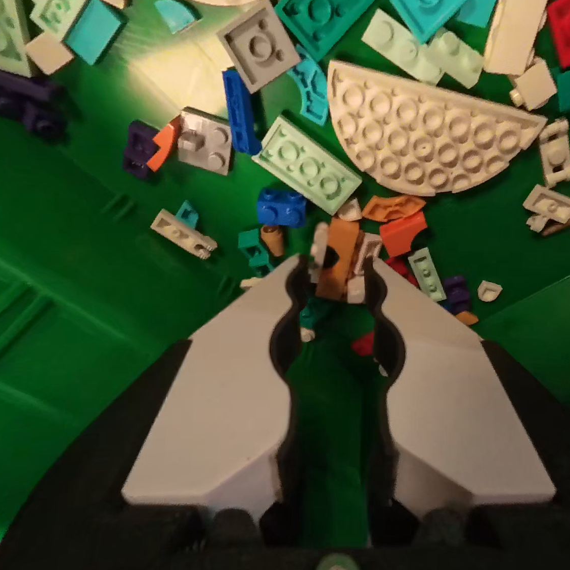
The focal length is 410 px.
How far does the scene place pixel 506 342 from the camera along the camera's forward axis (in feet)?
0.488

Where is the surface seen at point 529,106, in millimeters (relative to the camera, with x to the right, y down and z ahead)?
(69, -50, 107)

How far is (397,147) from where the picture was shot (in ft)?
0.402

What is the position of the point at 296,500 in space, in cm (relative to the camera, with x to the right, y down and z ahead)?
(0.5, 7.3, 13.5)

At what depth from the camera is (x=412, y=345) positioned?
90 mm

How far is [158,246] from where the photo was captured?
155mm

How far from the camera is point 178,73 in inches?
4.96

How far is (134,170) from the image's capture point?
144 millimetres

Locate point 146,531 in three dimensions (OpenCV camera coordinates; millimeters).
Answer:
(-19, 36, 61)

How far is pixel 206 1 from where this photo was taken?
0.111 metres

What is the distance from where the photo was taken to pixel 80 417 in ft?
0.367

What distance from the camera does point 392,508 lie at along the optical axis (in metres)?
0.138
